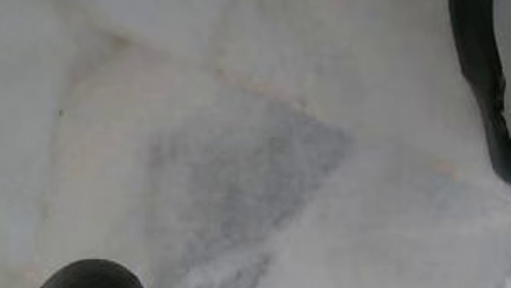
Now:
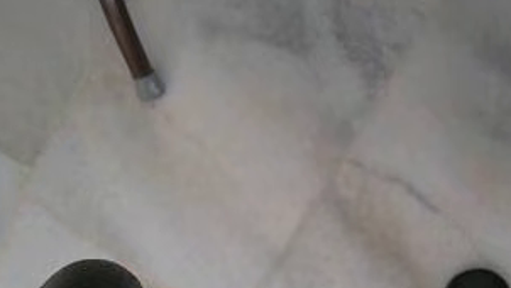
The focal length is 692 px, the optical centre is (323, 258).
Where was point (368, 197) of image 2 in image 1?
out of view
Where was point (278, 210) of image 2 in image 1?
out of view
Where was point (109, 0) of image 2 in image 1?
out of view
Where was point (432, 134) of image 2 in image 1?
out of view
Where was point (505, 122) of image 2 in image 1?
out of view
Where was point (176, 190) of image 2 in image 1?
out of view
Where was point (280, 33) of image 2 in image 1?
out of view
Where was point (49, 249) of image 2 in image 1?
out of view
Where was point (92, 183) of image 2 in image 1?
out of view
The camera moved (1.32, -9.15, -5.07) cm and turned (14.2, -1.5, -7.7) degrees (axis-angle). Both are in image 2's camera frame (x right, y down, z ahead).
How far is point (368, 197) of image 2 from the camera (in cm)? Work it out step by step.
Match in image 1: out of view, so can't triangulate
Estimated depth ~ 63.1 cm
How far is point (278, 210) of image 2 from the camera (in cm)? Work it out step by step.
Match in image 1: out of view, so can't triangulate
Estimated depth ~ 64.2 cm
